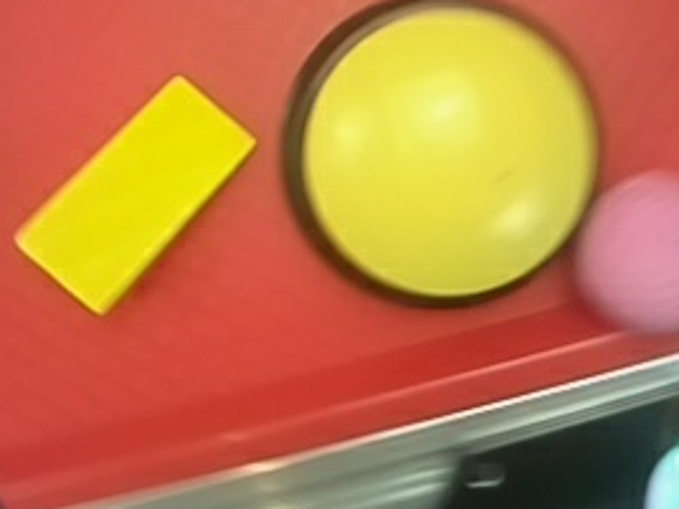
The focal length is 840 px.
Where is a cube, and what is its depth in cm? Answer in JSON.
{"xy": [138, 193], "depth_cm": 22.6}
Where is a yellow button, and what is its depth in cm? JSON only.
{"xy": [447, 150], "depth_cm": 20.4}
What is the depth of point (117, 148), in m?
0.227
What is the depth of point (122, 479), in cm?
23.7
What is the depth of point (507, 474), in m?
0.236
